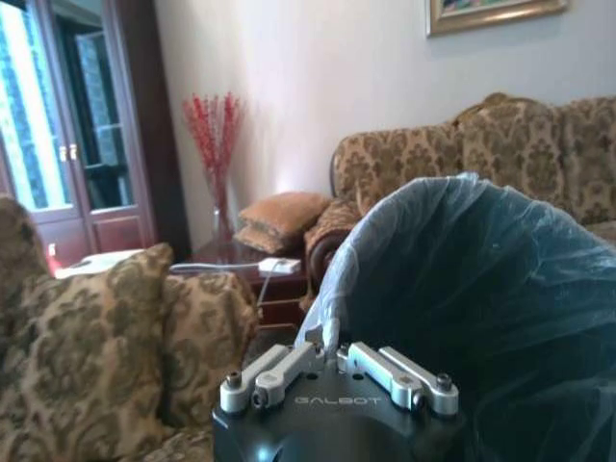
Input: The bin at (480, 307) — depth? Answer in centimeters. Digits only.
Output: 23.9
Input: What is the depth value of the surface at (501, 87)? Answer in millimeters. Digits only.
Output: 1991
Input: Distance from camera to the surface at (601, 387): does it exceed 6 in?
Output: yes
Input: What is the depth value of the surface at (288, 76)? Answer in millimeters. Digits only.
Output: 2136
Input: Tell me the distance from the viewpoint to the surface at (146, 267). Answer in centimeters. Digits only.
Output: 87.1
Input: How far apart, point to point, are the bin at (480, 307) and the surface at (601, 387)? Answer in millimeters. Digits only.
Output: 76
